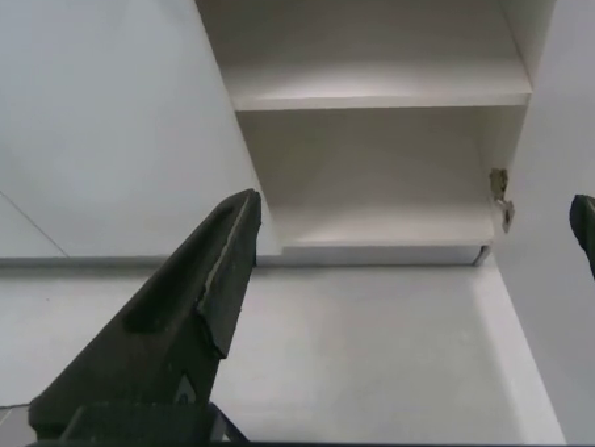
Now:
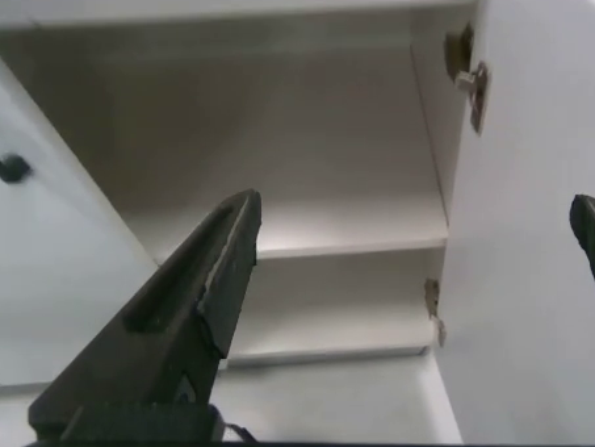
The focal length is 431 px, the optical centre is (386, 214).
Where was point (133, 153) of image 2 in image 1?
[209, 20]
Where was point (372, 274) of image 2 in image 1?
[431, 176]
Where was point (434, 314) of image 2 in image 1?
[500, 199]
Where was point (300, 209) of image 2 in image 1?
[376, 68]
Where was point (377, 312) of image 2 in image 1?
[436, 209]
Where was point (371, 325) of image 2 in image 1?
[430, 221]
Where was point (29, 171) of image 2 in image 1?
out of view
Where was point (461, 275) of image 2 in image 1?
[546, 124]
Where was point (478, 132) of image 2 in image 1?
out of view
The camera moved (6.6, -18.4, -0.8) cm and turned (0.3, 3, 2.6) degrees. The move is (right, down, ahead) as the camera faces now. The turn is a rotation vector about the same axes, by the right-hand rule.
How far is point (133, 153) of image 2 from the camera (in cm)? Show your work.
Match in image 1: (209, 20)
Lens distortion: small
Corrected for the turn = (209, 20) rotated by (-0.3, -3, -2.6) degrees = (174, 27)
Parallax in y = 27 - 153 = -126 px
Pixels from centre = 27 - 214 = -187 px
Depth = (focal length * move down - pixels from centre * move ahead) / parallax = (431 * (-18.4) - (-187) * (-0.8)) / (-126) = (-7930.4 - 149.6) / (-126) = -8080 / (-126) = 64.1 cm
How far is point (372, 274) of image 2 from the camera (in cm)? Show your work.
Match in image 1: (431, 176)
Lens distortion: small
Corrected for the turn = (431, 176) rotated by (-0.3, -3, -2.6) degrees = (407, 177)
Parallax in y = 177 - 274 = -97 px
Pixels from centre = 177 - 214 = -37 px
Depth = (focal length * move down - pixels from centre * move ahead) / parallax = (431 * (-18.4) - (-37) * (-0.8)) / (-97) = (-7930.4 - 29.6) / (-97) = -7960 / (-97) = 82.1 cm
